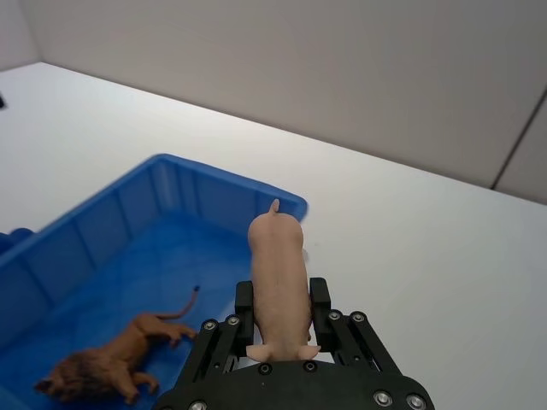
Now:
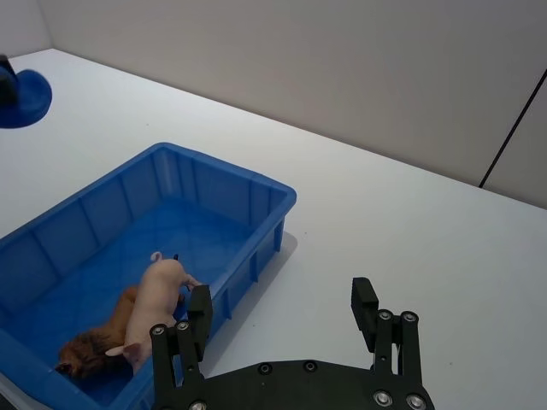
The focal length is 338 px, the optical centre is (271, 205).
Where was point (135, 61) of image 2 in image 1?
[128, 73]
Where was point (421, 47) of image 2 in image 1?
[427, 47]
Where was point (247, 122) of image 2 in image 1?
[246, 131]
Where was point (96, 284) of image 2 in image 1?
[92, 310]
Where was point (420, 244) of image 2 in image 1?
[438, 252]
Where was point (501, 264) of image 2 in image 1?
[525, 270]
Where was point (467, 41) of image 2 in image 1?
[475, 39]
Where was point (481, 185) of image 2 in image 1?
[493, 187]
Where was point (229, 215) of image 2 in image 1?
[234, 229]
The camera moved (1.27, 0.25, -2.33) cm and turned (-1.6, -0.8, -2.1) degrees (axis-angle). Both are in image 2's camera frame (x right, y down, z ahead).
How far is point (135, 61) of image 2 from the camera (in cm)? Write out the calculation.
Same point in image 1: (128, 73)
Lens distortion: small
With the camera's turn undone = (128, 73) rotated by (1.6, 0.8, 2.1) degrees = (137, 58)
Parallax in y = 58 - 61 = -3 px, too small to triangulate
Depth: about 69.8 cm
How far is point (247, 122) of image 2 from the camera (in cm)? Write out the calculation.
Same point in image 1: (246, 131)
Lens distortion: small
With the camera's turn undone = (246, 131) rotated by (1.6, 0.8, 2.1) degrees = (254, 120)
Parallax in x = 254 - 247 = 7 px, too small to triangulate
Depth: about 58.6 cm
